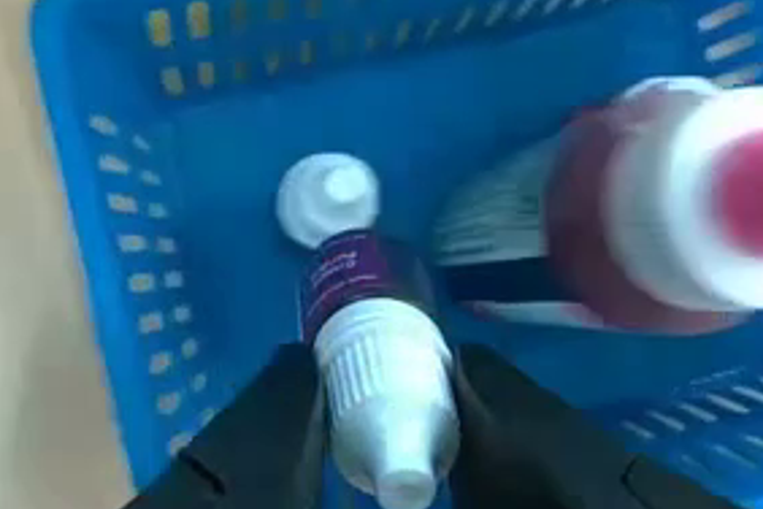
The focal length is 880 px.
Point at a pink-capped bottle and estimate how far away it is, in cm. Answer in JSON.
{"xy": [691, 215], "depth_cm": 10.2}
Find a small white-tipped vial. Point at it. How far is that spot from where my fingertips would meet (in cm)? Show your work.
Where the fingertips would meet: pixel (401, 392), depth ≈ 10.9 cm
Small white-tipped vial: pixel (331, 196), depth ≈ 15.4 cm
Forward = object depth − fingertip depth = 15.4 − 10.9 = 4.5 cm
Right of the fingertips ≈ -0.8 cm
Down from the fingertips ≈ -2.7 cm
Total distance = √(forward² + right² + down²) = √(4.5² + (-0.8)² + (-2.7)²) = 5.3 cm
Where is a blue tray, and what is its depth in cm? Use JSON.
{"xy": [396, 33], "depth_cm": 18.3}
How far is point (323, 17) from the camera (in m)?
0.17
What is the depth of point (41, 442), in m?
0.19
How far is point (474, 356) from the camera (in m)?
0.10
